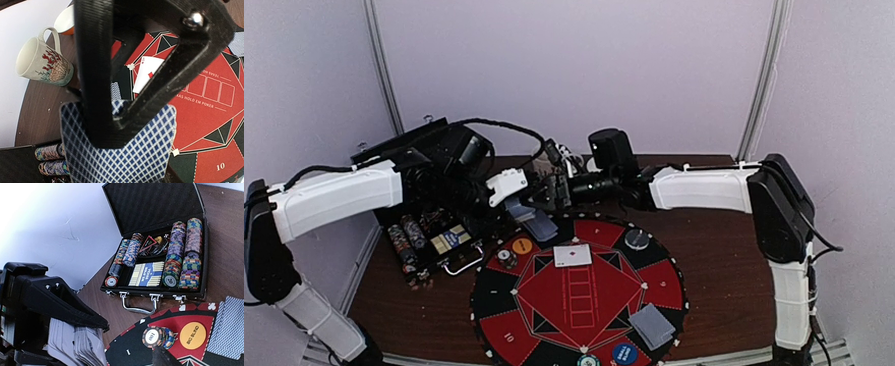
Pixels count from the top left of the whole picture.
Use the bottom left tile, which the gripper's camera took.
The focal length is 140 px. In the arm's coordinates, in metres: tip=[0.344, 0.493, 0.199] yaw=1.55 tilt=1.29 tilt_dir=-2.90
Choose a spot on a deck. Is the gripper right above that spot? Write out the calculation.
Deck: at (80, 346)
Going straight down, the gripper lands at: (113, 354)
Error right in the picture ≈ -0.008 m
Error up in the picture ≈ 0.003 m
Picture right, in the arm's axes = (cos(yaw), sin(yaw)) = (cos(1.55), sin(1.55)) = (0.021, 1.000)
Picture up, in the arm's axes = (-sin(yaw), cos(yaw)) = (-1.000, 0.021)
Move = error right × picture right + error up × picture up = -0.008 × (0.021, 1.000) + 0.003 × (-1.000, 0.021) = (-0.003, -0.008) m
Goal = tip + move = (0.344, 0.493) + (-0.003, -0.008) = (0.341, 0.485) m
Distance to move = √((-0.003)² + (-0.008)²) = 0.009 m
Lined up (within 0.02 m)? 0.009 < 0.02, so yes
